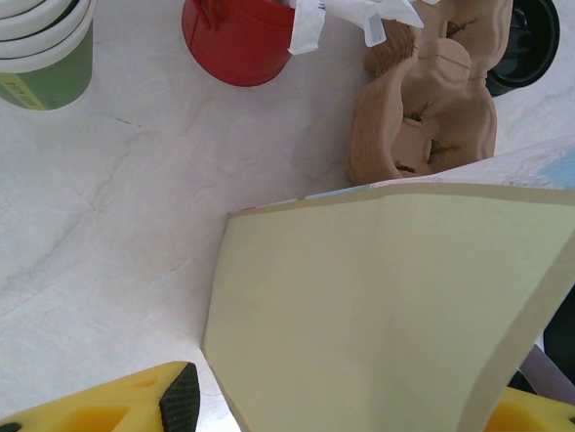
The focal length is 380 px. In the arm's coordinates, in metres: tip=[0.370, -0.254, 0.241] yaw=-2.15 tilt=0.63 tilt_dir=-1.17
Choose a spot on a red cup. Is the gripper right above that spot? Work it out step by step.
Red cup: at (237, 38)
Spot straight below the gripper: (182, 297)
Gap right in the picture ≈ 0.023 m
Gap up in the picture ≈ 0.171 m
Picture right, in the arm's axes = (cos(yaw), sin(yaw)) = (cos(-2.15), sin(-2.15)) = (-0.547, -0.837)
Picture up, in the arm's axes = (-sin(yaw), cos(yaw)) = (0.837, -0.547)
Move = gap right × picture right + gap up × picture up = 0.023 × (-0.547, -0.837) + 0.171 × (0.837, -0.547) = (0.131, -0.113) m
Target = tip + move = (0.370, -0.254) + (0.131, -0.113) = (0.501, -0.367) m
Length of the move = √(0.131² + (-0.113)²) = 0.173 m
Lined up (within 0.02 m)? 0.173 ≥ 0.02, so no
